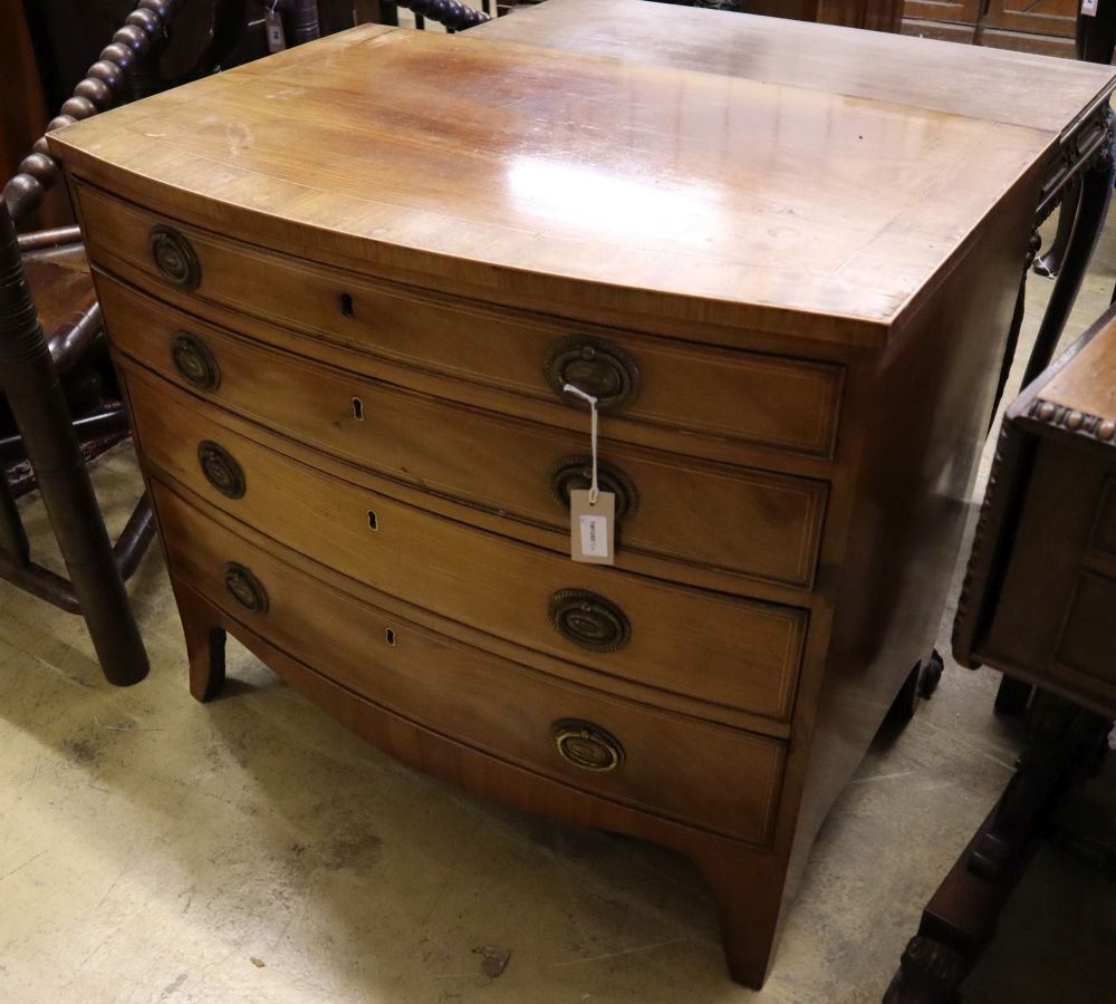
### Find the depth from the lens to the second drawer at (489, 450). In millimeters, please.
1938

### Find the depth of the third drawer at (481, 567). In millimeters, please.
2047

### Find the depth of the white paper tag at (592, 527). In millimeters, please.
1916

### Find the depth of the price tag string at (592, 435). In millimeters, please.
1850

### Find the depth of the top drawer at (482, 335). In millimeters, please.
1858

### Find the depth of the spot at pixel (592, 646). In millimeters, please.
2027

